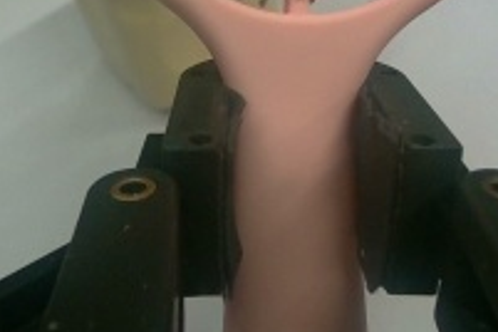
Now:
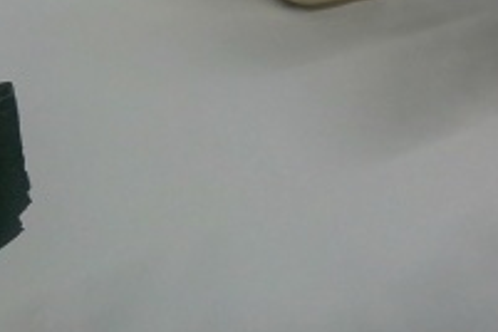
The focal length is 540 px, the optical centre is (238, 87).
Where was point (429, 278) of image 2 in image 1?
out of view
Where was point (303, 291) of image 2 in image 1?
out of view
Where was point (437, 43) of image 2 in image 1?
hidden
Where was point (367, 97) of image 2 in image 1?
hidden
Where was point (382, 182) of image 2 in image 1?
out of view
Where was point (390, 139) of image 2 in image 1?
out of view
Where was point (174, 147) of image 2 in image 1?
out of view
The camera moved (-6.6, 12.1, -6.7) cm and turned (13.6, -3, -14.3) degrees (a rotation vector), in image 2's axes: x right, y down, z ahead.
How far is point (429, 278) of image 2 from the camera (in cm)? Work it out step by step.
Match in image 1: out of view, so can't triangulate
Depth by eye ≈ 18.4 cm
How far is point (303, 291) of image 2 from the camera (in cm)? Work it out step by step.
Match in image 1: out of view, so can't triangulate
Depth by eye ≈ 17.9 cm
